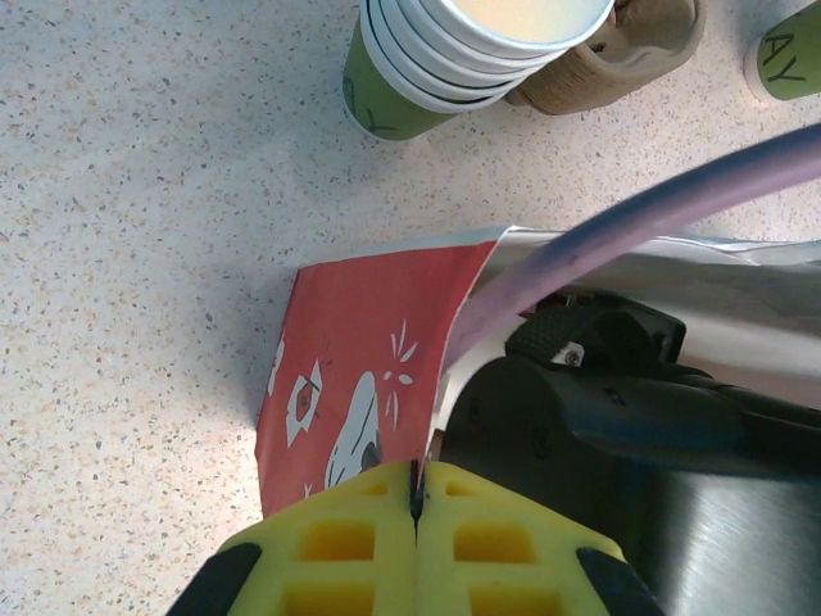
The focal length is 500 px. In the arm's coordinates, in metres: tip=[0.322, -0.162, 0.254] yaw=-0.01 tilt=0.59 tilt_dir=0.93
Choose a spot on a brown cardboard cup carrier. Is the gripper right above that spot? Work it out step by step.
Brown cardboard cup carrier: pixel (648, 37)
Where the gripper would land: (376, 451)
Offset right in the image ≈ 0.216 m
Offset up in the image ≈ 0.202 m
Image right, in the arm's axes = (cos(yaw), sin(yaw)) = (cos(-0.01), sin(-0.01)) = (1.000, -0.010)
Image up, in the arm's axes = (-sin(yaw), cos(yaw)) = (0.010, 1.000)
Move = offset right × image right + offset up × image up = 0.216 × (1.000, -0.010) + 0.202 × (0.010, 1.000) = (0.218, 0.200) m
New position = tip + move = (0.322, -0.162) + (0.218, 0.200) = (0.540, 0.038) m
Distance to move = √(0.218² + 0.200²) = 0.296 m
Lined up (within 0.02 m)? 0.296 ≥ 0.02, so no
